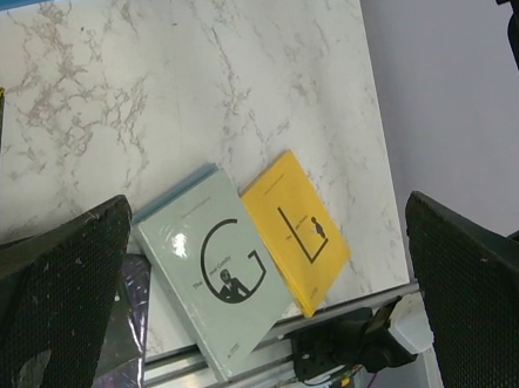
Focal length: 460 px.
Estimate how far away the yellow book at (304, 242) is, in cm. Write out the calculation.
Real size: about 21.5 cm
Edges: (266, 171), (329, 287)
Size in pixels = sqrt((329 - 266)^2 + (287 - 171)^2) = 132 px
Distance = focal length * real size / size in pixels = 460 * 21.5 / 132 = 74.9 cm
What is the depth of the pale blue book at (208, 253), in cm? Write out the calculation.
Real size: about 22.2 cm
Edges: (173, 190), (258, 342)
Size in pixels = sqrt((258 - 173)^2 + (342 - 190)^2) = 174 px
Distance = focal length * real size / size in pixels = 460 * 22.2 / 174 = 58.7 cm
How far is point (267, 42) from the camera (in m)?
0.795
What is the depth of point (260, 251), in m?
0.626
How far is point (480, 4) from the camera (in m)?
0.900
